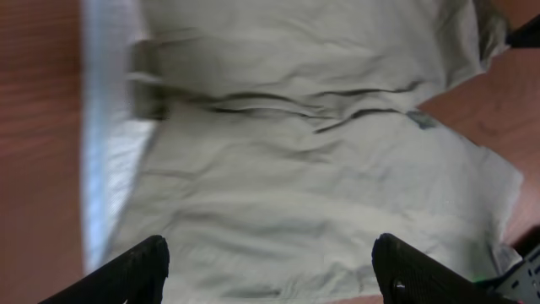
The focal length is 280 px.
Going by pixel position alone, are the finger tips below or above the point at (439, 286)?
Above.
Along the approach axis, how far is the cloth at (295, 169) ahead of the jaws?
~0.214 m.
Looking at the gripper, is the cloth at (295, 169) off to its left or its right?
Right.
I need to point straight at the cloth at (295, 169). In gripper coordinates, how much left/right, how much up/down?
Right by 0.028 m, down by 0.090 m.
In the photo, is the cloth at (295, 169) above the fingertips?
Yes.
